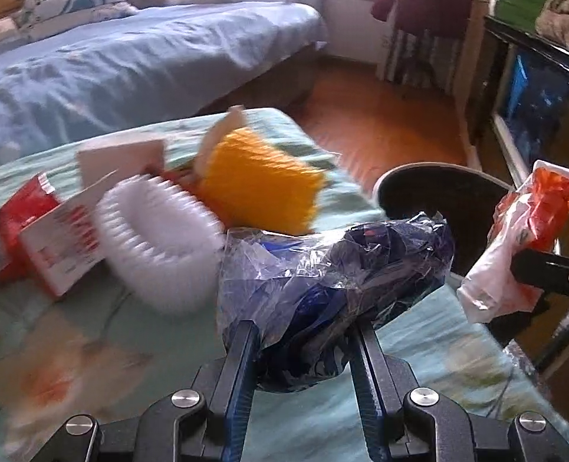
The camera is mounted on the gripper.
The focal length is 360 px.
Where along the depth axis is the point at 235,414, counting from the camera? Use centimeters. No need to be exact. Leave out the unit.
7
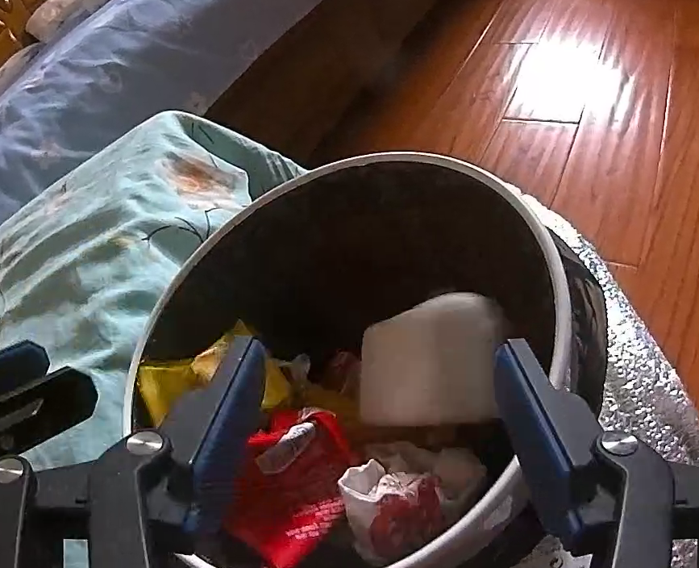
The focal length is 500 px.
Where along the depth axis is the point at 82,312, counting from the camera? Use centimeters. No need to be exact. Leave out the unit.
25
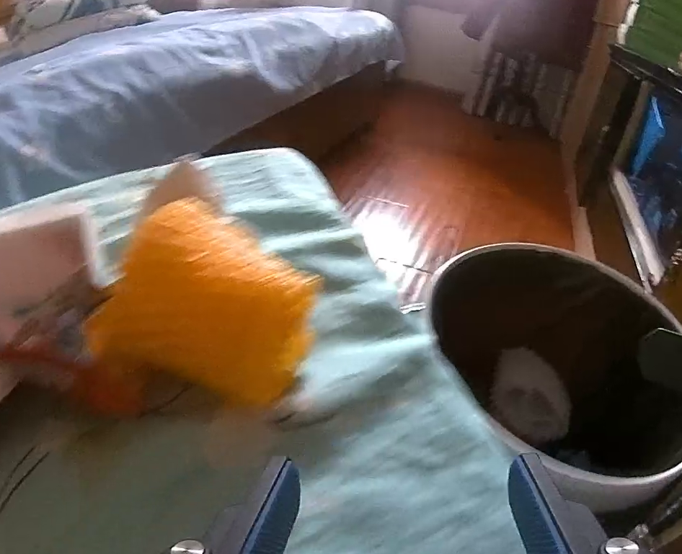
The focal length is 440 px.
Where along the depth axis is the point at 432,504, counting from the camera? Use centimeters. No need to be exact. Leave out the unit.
14
